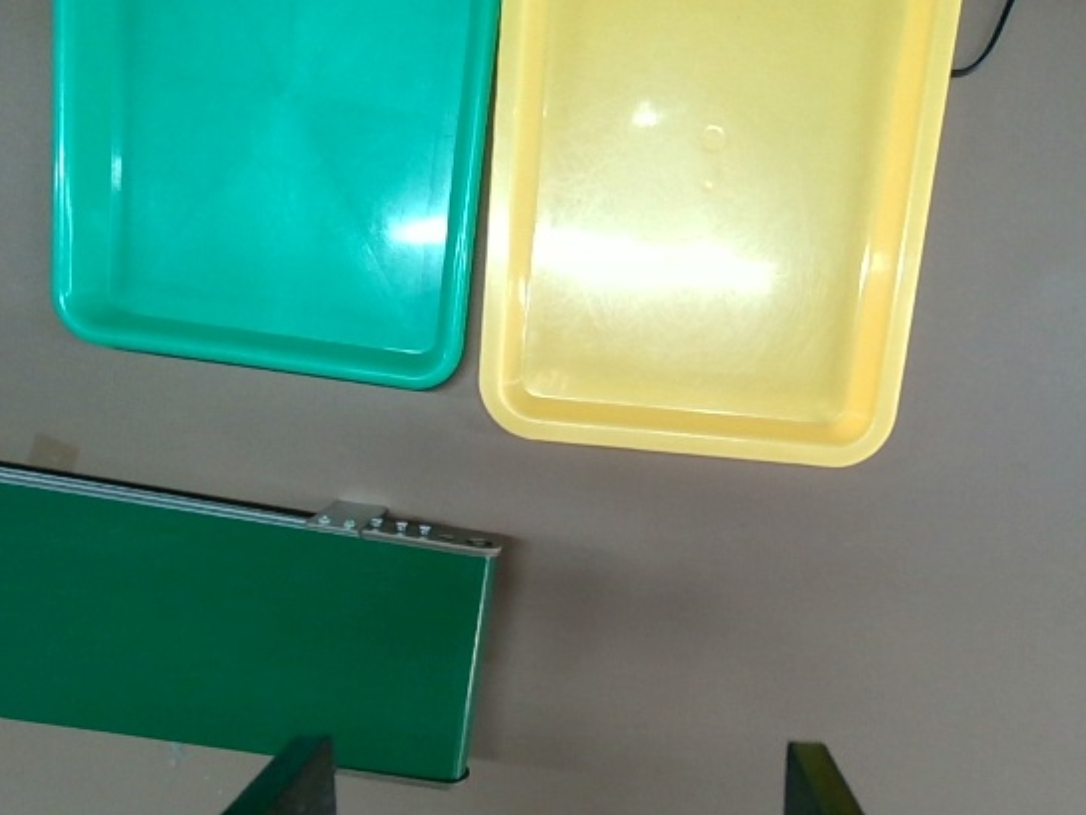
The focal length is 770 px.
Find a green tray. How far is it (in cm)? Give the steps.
Location: (269, 158)
Opposite edges: (56, 190), (478, 194)
Size in the image = sqrt((478 - 56)**2 + (194 - 190)**2) = 422 px
True size ~ 25.2 cm
Depth = focal length * true size / size in the image = 770 * 25.2 / 422 = 46.0 cm
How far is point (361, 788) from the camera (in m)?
0.557
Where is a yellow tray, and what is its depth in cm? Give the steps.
Location: (717, 163)
Opposite edges: (490, 203), (921, 235)
Size in the image = sqrt((921 - 490)**2 + (235 - 203)**2) = 432 px
True size ~ 26.2 cm
Depth = focal length * true size / size in the image = 770 * 26.2 / 432 = 46.7 cm
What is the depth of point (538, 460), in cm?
51.5
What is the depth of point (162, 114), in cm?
47.1
